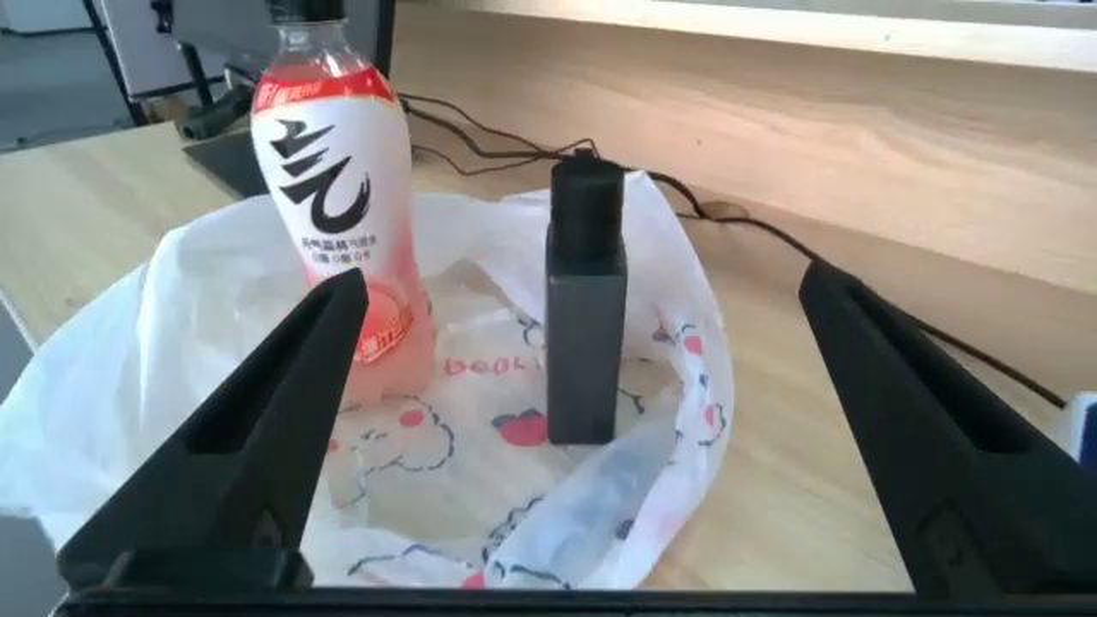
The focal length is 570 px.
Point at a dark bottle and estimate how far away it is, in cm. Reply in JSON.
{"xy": [585, 247], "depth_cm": 24.3}
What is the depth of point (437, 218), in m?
0.399
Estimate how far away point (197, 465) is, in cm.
7.2
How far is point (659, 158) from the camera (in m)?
0.596
